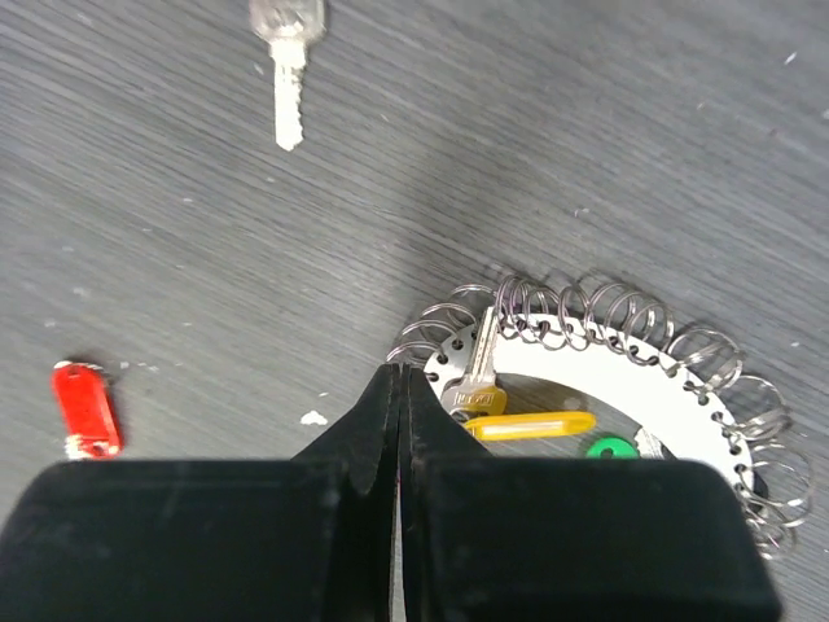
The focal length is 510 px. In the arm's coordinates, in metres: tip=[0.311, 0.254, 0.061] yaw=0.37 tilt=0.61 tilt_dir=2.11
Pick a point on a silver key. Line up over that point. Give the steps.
Silver key: pixel (292, 25)
Spot straight below the gripper: (415, 334)
Error right in the image: about -0.039 m
Error up in the image: about 0.103 m
Image right, in the arm's axes = (cos(yaw), sin(yaw)) = (cos(0.37), sin(0.37)) = (0.932, 0.362)
Image up, in the arm's axes = (-sin(yaw), cos(yaw)) = (-0.362, 0.932)
Move = error right * image right + error up * image up = -0.039 * (0.932, 0.362) + 0.103 * (-0.362, 0.932) = (-0.074, 0.082) m
Goal = tip + move = (0.311, 0.254) + (-0.074, 0.082) = (0.237, 0.336) m
Distance to move = sqrt((-0.074)^2 + 0.082^2) = 0.110 m
Lined up before moving (within 0.02 m)? 0.110 >= 0.02, so no
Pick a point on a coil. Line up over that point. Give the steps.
Coil: pixel (612, 311)
Spot straight below the gripper: (415, 334)
Error right in the image: about 0.070 m
Error up in the image: about 0.012 m
Image right, in the arm's axes = (cos(yaw), sin(yaw)) = (cos(0.37), sin(0.37)) = (0.932, 0.362)
Image up, in the arm's axes = (-sin(yaw), cos(yaw)) = (-0.362, 0.932)
Move = error right * image right + error up * image up = 0.070 * (0.932, 0.362) + 0.012 * (-0.362, 0.932) = (0.061, 0.037) m
Goal = tip + move = (0.311, 0.254) + (0.061, 0.037) = (0.372, 0.291) m
Distance to move = sqrt(0.061^2 + 0.037^2) = 0.071 m
Lined up before moving (within 0.02 m)? 0.071 >= 0.02, so no
